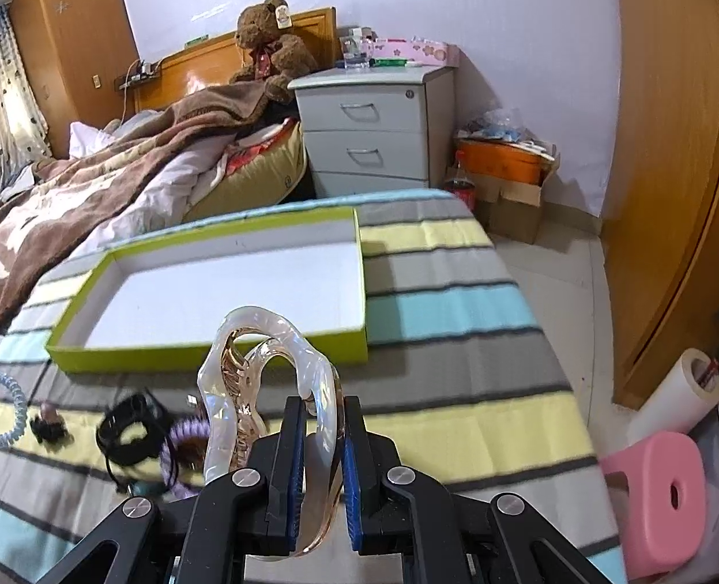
Measure the straight-line distance from point (x=351, y=275) to point (x=278, y=399). I need it in m.
0.125 m
Guess how far point (x=293, y=176) is from the lens. I need it in m.
1.045 m
Which of these is closer to the viewer: point (x=127, y=339) or point (x=548, y=170)?
point (x=127, y=339)
What depth does the camera see point (x=351, y=275) at (m)?
0.295 m
Tell me the distance from the viewpoint to point (x=93, y=183). I need it in m.
0.944 m
Going by depth from the camera, is point (x=435, y=508) the nearer one relative to point (x=278, y=399)?
yes
